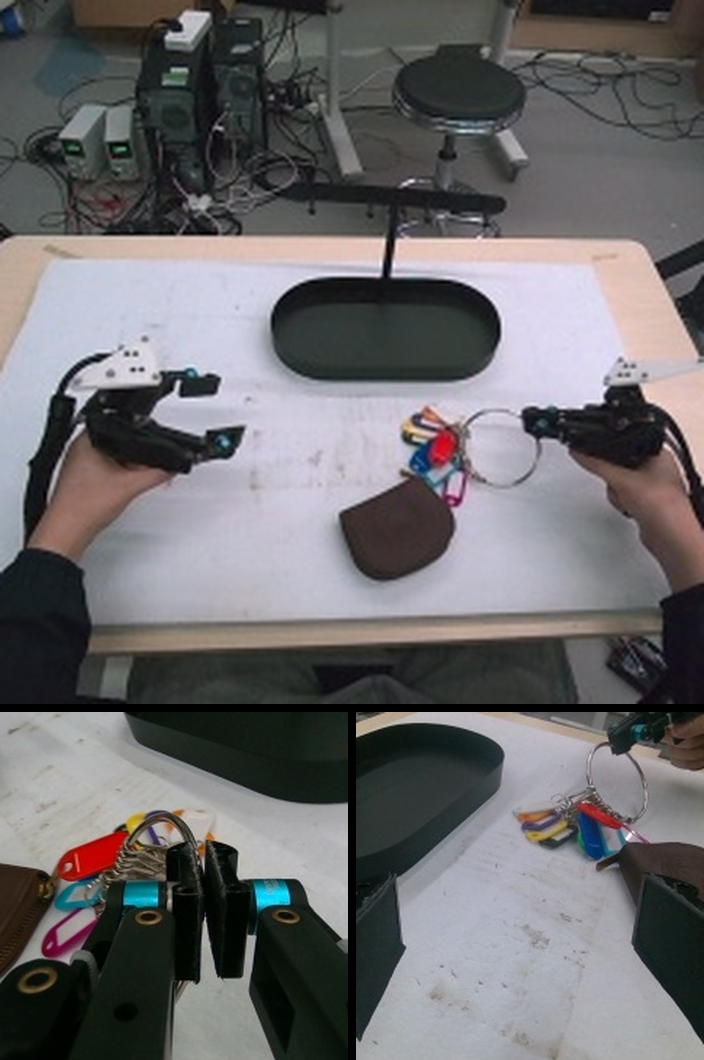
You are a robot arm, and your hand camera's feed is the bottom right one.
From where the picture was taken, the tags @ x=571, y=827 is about 0.332 metres away.
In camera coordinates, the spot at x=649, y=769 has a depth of 0.498 metres.
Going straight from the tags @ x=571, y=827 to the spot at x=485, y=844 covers 0.088 metres.
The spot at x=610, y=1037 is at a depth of 0.188 metres.
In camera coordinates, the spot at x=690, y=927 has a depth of 0.085 metres.
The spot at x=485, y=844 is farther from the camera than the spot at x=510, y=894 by 0.041 metres.
